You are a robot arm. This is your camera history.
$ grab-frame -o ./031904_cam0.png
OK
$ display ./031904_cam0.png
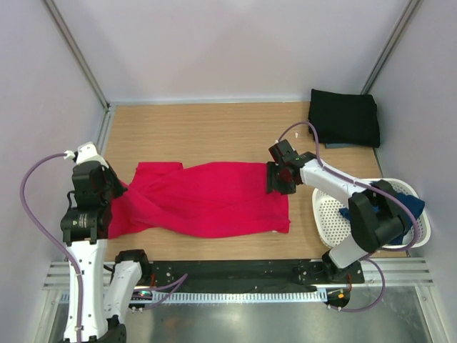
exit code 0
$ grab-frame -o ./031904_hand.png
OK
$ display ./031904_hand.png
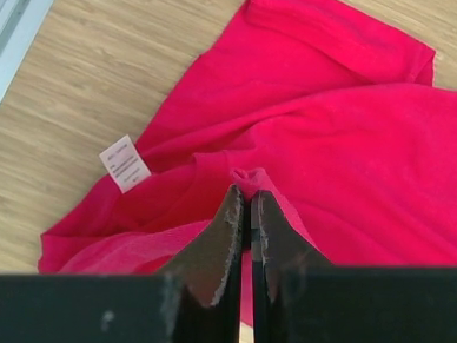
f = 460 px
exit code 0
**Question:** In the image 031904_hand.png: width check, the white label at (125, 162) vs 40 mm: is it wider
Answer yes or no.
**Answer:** No.

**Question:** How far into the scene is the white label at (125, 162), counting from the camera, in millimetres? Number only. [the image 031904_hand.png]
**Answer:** 351

